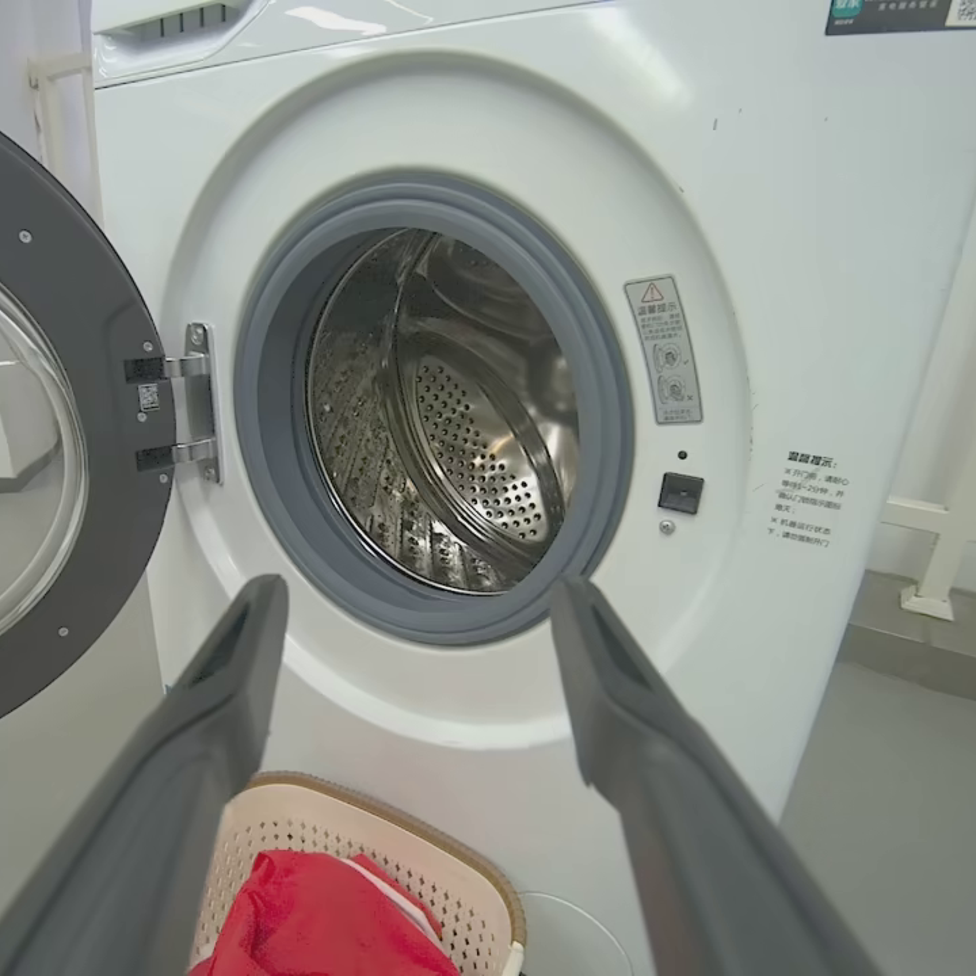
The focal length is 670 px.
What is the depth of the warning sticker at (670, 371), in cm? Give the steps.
Physical size ≈ 8.2 cm
Edge pixels: (648, 278), (683, 423)
Size in the image = √((683 - 648)² + (423 - 278)²) = 149 px
Depth = focal length · physical size / size in the image = 670 · 8.2 / 149 = 36.9 cm
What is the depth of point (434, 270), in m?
0.744
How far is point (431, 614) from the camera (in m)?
0.509
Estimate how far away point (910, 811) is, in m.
0.729
